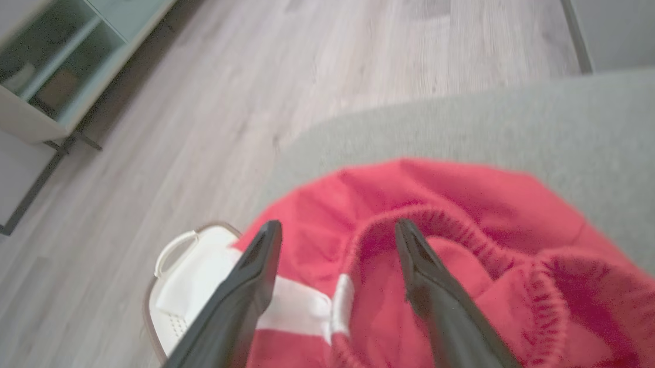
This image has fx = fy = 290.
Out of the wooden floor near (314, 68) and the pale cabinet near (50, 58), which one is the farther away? The pale cabinet sits farther back.
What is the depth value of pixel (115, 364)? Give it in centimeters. It's 71.7cm away.
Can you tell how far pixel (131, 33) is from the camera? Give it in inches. Somewhere near 58.4in.
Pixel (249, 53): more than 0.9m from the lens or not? yes
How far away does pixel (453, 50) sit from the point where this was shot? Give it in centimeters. The depth is 83.3cm.
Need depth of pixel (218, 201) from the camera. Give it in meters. It's roughly 0.892m from the lens.
